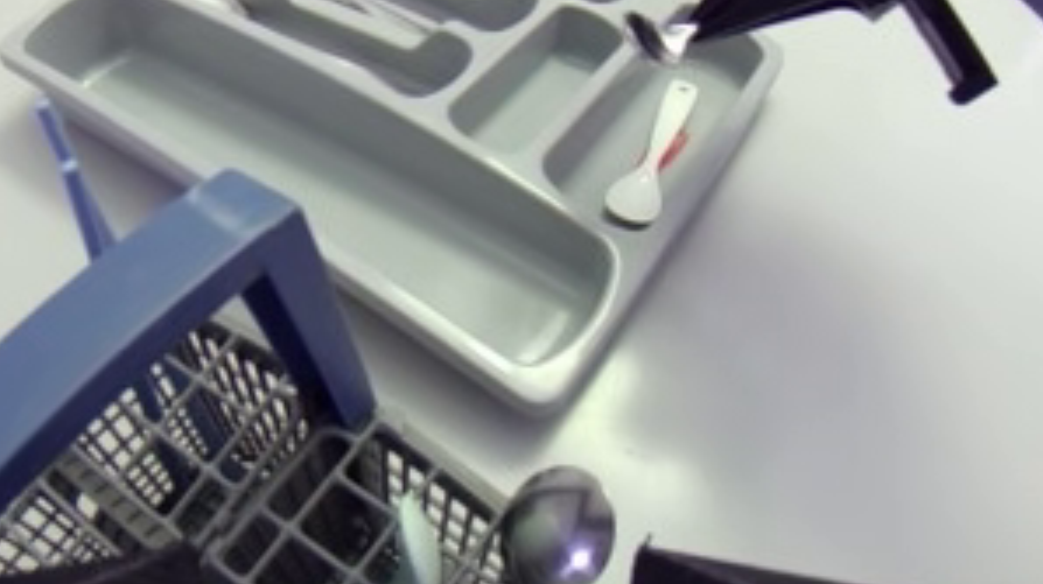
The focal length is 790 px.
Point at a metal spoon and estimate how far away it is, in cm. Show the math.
Pixel: (561, 526)
Edge pixels: (505, 546), (614, 522)
Apparent span = √((614 − 505)² + (546 − 522)²) = 112 px
Real span ≈ 2.4 cm
Depth = focal length × real span ÷ apparent span = 790 × 2.4 ÷ 112 = 16.9 cm
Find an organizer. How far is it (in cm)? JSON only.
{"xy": [460, 82], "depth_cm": 36.3}
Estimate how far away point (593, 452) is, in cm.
32.0
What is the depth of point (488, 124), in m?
0.392
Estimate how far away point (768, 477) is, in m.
0.313
